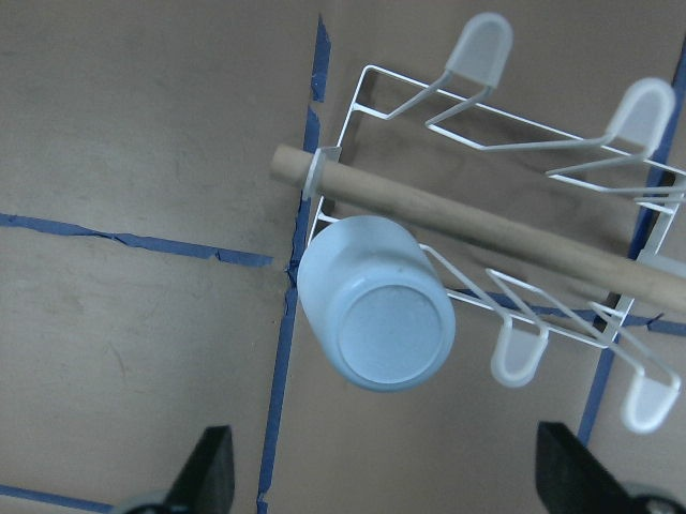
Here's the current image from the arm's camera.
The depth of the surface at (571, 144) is 33cm.
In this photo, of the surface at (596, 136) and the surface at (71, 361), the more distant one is the surface at (71, 361).
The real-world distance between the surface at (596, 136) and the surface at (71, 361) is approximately 43cm.
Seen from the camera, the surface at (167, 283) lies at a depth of 37cm.
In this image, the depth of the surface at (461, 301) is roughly 36cm.
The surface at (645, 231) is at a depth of 35cm.
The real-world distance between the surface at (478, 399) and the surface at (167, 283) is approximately 25cm.
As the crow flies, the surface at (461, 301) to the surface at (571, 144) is 13cm.
